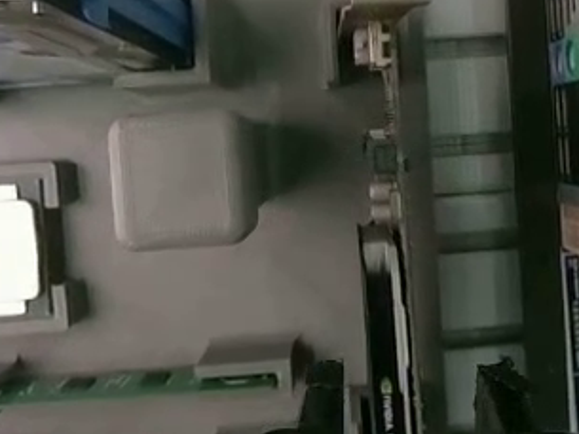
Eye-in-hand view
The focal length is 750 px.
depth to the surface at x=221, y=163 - 15.9cm
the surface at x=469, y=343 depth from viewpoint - 30.7cm
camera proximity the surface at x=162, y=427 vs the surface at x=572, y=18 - the surface at x=572, y=18
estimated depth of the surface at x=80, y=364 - 31.3cm
